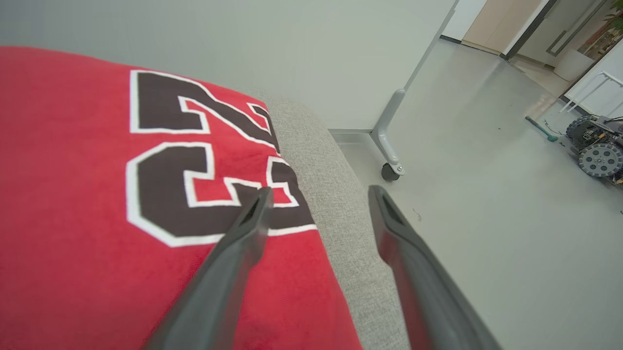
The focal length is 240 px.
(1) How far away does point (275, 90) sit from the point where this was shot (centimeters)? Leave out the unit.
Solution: 60.8
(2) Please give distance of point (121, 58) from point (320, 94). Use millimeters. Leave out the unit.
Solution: 447
